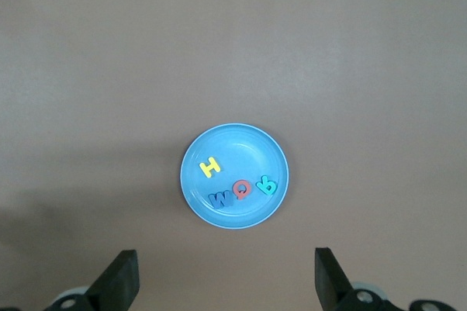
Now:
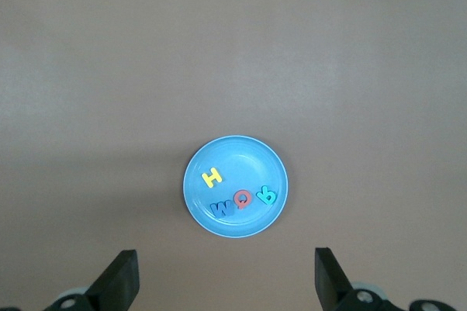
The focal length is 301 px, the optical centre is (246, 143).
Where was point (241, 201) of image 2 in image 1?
[240, 191]
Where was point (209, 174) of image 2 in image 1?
[207, 164]
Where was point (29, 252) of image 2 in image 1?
[24, 244]
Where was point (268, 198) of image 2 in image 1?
[268, 188]
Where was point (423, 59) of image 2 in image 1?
[430, 42]
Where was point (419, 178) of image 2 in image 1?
[424, 167]
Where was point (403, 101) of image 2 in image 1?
[408, 87]
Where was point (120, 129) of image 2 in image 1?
[115, 118]
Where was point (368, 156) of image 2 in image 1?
[371, 144]
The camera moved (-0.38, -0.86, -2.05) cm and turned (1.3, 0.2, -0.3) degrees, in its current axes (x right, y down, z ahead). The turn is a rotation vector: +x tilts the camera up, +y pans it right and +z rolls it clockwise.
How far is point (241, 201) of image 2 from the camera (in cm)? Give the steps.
In image 1: (240, 191)
Lens distortion: small
Without the rotation = (240, 191) rotated by (-1.3, -0.2, 0.3) degrees = (239, 198)
Disparity in y = 198 - 201 = -3 px, too small to triangulate
Depth by eye ~ 58.2 cm
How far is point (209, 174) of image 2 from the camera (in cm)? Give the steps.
In image 1: (207, 164)
Lens distortion: small
Without the rotation = (207, 164) rotated by (-1.3, -0.2, 0.3) degrees = (206, 171)
Disparity in x = 206 - 209 = -3 px, too small to triangulate
Depth by eye ~ 57.8 cm
